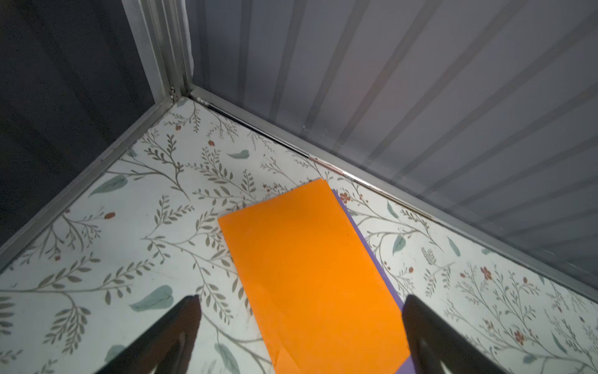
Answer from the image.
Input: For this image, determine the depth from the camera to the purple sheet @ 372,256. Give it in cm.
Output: It's roughly 27 centimeters from the lens.
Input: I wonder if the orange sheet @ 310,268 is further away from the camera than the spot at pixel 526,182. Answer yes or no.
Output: No
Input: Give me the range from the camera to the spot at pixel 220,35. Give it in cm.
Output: Depth: 25 centimeters.
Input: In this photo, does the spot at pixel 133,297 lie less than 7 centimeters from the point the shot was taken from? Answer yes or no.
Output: No
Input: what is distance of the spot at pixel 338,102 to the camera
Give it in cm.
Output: Maybe 28 centimeters.
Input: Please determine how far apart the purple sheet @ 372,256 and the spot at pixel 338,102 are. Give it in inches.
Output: Around 8 inches, point to point.
